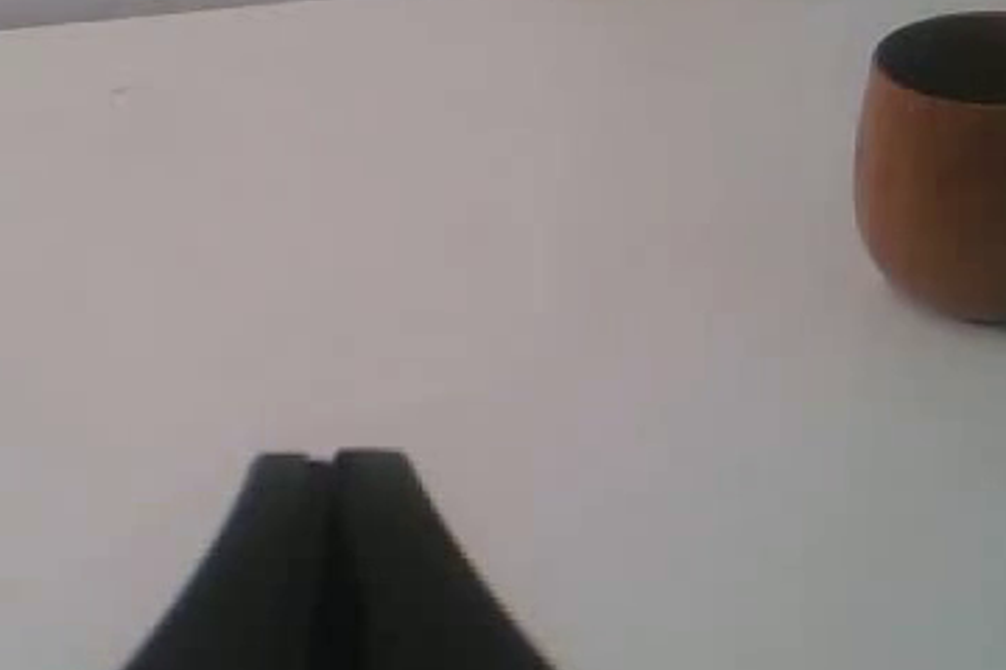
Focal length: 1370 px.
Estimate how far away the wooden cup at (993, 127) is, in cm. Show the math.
True size: about 9.5 cm
Edge pixels: (993, 12), (993, 325)
Apparent size = 325 - 12 = 313 px
Depth = focal length * true size / apparent size = 1370 * 9.5 / 313 = 41.6 cm
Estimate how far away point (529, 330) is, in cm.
44.6
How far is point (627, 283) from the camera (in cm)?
46.0
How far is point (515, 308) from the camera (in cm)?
45.8
